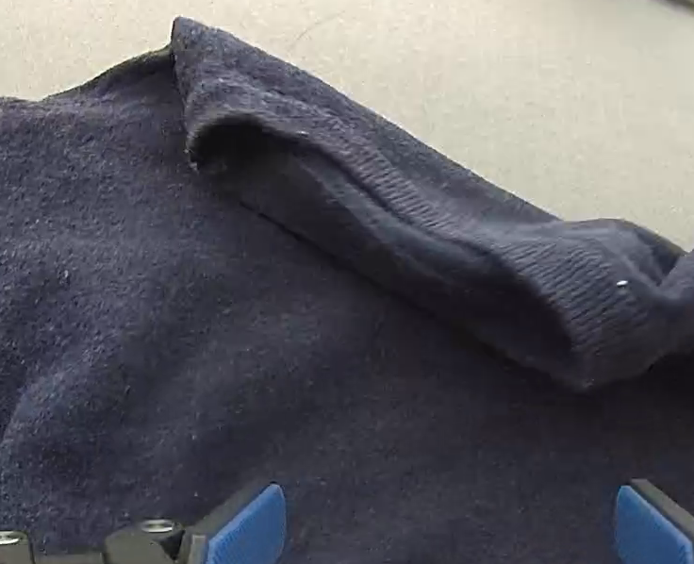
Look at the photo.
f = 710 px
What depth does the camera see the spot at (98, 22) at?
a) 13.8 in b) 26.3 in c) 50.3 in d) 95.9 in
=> a
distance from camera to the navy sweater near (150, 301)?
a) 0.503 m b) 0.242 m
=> b
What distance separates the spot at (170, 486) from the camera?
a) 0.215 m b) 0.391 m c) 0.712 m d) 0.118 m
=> a
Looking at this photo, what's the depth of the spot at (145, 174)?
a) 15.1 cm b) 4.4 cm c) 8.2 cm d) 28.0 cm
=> d
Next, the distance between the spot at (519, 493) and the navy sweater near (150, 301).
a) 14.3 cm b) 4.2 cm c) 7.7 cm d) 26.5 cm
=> a
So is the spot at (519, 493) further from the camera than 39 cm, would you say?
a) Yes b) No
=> b
